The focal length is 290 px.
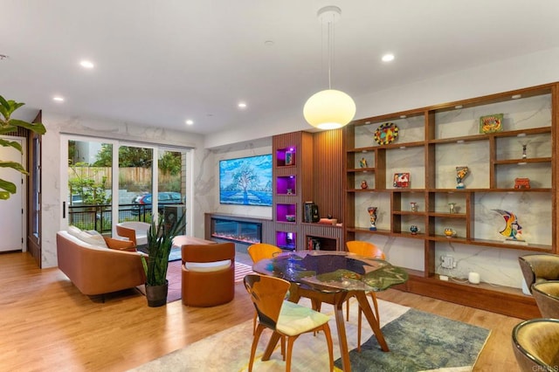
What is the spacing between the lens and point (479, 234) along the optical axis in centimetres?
365

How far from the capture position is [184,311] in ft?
11.1

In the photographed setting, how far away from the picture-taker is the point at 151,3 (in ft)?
7.32

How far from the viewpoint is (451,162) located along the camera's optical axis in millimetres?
3895

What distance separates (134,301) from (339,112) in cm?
339

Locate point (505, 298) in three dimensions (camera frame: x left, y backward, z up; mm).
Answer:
(-2505, -3238, -1245)

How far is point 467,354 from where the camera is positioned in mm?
2461

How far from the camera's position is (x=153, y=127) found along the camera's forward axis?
6555 mm

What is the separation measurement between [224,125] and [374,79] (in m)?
3.58

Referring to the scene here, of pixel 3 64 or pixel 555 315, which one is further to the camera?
pixel 3 64

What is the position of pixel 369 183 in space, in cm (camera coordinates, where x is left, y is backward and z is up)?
(-145, -468, 4)

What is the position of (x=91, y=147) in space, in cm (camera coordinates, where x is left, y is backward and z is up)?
(375, -582, 77)

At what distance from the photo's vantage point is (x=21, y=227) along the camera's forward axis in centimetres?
660

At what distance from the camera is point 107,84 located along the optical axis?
393 cm

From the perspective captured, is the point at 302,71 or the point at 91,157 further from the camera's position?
the point at 91,157

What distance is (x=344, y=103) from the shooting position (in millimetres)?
2268

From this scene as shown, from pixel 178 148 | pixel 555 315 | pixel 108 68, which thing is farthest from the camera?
pixel 178 148

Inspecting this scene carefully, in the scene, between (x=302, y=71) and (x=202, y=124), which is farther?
(x=202, y=124)

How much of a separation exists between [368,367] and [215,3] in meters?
3.06

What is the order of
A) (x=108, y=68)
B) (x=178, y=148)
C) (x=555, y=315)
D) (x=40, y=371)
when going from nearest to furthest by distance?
(x=555, y=315)
(x=40, y=371)
(x=108, y=68)
(x=178, y=148)

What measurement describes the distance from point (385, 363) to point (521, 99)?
3.27 meters

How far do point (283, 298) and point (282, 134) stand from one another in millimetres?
4066

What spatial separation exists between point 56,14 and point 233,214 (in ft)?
17.2
